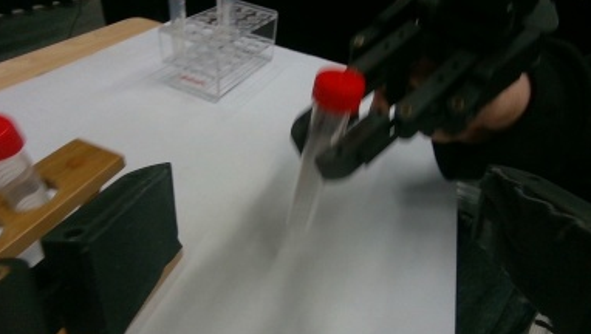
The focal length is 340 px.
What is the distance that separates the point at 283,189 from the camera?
0.318 m

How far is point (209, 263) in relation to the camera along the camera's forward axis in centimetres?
25.0

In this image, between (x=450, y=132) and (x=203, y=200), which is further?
(x=203, y=200)

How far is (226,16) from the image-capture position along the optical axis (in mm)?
432

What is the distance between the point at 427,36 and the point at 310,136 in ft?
0.285

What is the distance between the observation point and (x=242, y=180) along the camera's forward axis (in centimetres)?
32.0

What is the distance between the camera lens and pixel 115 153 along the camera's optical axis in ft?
0.655

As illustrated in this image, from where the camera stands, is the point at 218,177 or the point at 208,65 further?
the point at 208,65

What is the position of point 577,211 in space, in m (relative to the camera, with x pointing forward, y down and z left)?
(0.062, 0.008, -0.052)

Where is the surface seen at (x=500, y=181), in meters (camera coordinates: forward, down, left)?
(0.076, 0.003, -0.046)

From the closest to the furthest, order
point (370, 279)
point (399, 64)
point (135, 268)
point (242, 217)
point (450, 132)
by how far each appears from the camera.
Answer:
point (135, 268) → point (450, 132) → point (399, 64) → point (370, 279) → point (242, 217)

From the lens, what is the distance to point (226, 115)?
39.7 centimetres

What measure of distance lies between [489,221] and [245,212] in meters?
0.232

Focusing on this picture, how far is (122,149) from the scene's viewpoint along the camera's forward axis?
12.94 inches

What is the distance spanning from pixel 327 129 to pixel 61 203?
0.455 ft

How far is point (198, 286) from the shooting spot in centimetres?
23.5

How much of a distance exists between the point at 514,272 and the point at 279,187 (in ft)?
0.831

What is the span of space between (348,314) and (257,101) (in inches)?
11.20

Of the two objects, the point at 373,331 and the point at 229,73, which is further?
the point at 229,73

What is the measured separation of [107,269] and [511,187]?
0.086 meters

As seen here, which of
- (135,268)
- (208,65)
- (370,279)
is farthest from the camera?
(208,65)

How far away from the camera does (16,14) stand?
190.6 centimetres

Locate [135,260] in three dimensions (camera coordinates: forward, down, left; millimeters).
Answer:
(76, 21, 36)
